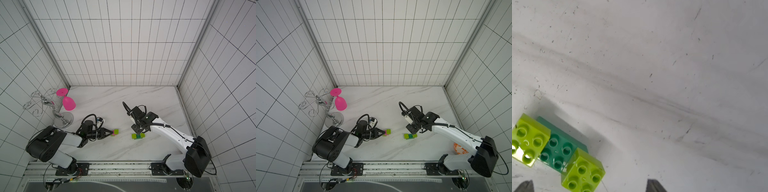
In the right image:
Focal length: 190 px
In three-dimensional space, how far apart are the spot at pixel (591, 41) and the dark green brick located at (559, 149)? Measure in cm. No need to be exact. Digits only. Answer: 11
distance from camera to the dark green brick located at (559, 149)? Measure in cm. No need to be exact. Digits only. Answer: 18
Compute the depth of the spot at pixel (654, 125) in camera coordinates. Measure in cm. No need to be exact. Digits only. Answer: 24
The spot at pixel (621, 111) and the spot at pixel (706, 102): how much farther off is the second one? Measure in cm. No need to be exact. Digits only. Answer: 5
Tell me the distance between the camera and the spot at pixel (729, 5). Measure in cm. No need to be exact. Digits only. Answer: 26
